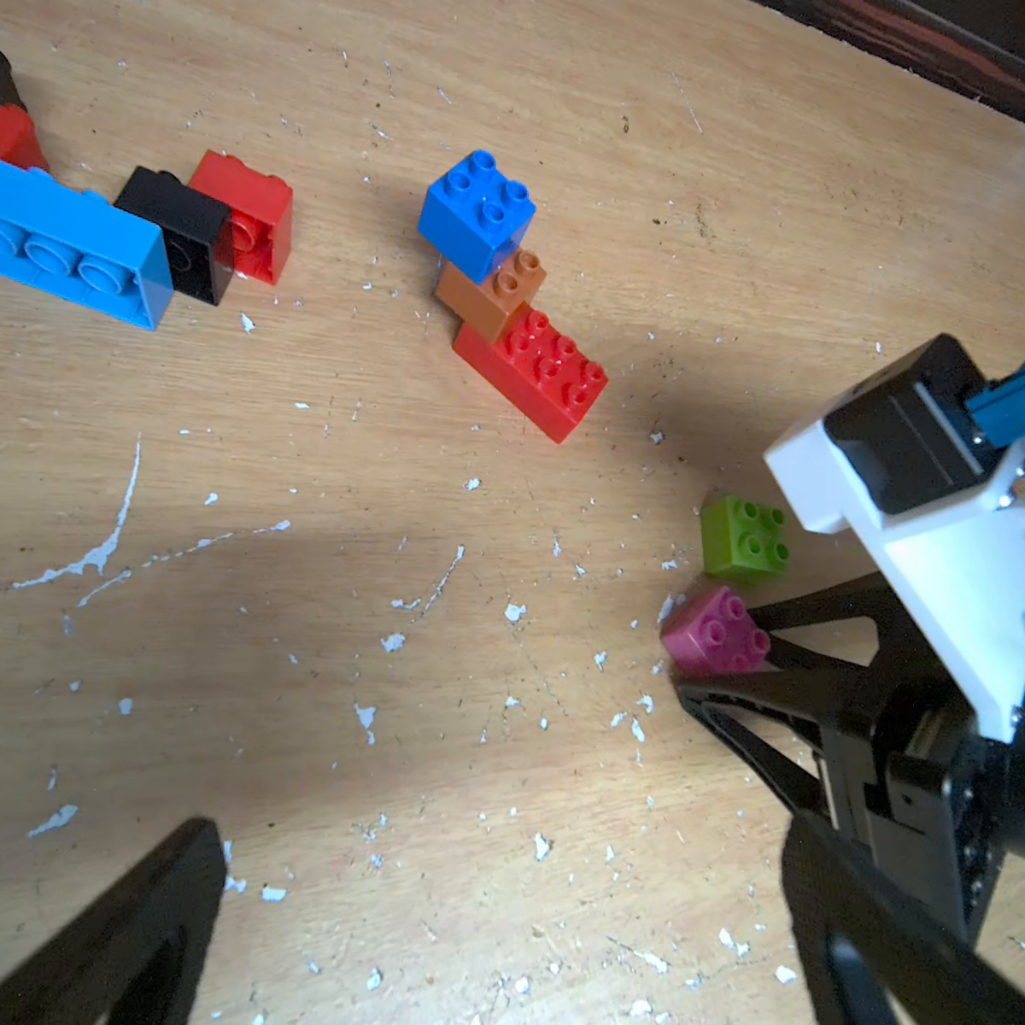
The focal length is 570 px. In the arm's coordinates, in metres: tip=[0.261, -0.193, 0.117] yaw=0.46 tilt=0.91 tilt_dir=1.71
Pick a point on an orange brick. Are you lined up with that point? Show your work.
Orange brick: pixel (489, 301)
Going straight down, the gripper lands at: (363, 803)
Error right in the image ≈ 0.028 m
Error up in the image ≈ 0.170 m
Image right, in the arm's axes = (cos(yaw), sin(yaw)) = (cos(0.46), sin(0.46)) = (0.896, 0.444)
Image up, in the arm's axes = (-sin(yaw), cos(yaw)) = (-0.444, 0.896)
Move = error right × image right + error up × image up = 0.028 × (0.896, 0.444) + 0.170 × (-0.444, 0.896) = (-0.050, 0.165) m
Goal = tip + move = (0.261, -0.193) + (-0.050, 0.165) = (0.211, -0.028) m
Length of the move = √((-0.050)² + 0.165²) = 0.172 m
Lined up (within 0.02 m)? 0.172 ≥ 0.02, so no
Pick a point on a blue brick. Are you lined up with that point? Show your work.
Blue brick: pixel (51, 237)
Going straight down, the gripper lands at: (363, 803)
Error right in the image ≈ -0.116 m
Error up in the image ≈ 0.156 m
Image right, in the arm's axes = (cos(yaw), sin(yaw)) = (cos(0.46), sin(0.46)) = (0.896, 0.444)
Image up, in the arm's axes = (-sin(yaw), cos(yaw)) = (-0.444, 0.896)
Move = error right × image right + error up × image up = -0.116 × (0.896, 0.444) + 0.156 × (-0.444, 0.896) = (-0.173, 0.088) m
Goal = tip + move = (0.261, -0.193) + (-0.173, 0.088) = (0.088, -0.105) m
Length of the move = √((-0.173)² + 0.088²) = 0.194 m
Lined up (within 0.02 m)? 0.194 ≥ 0.02, so no
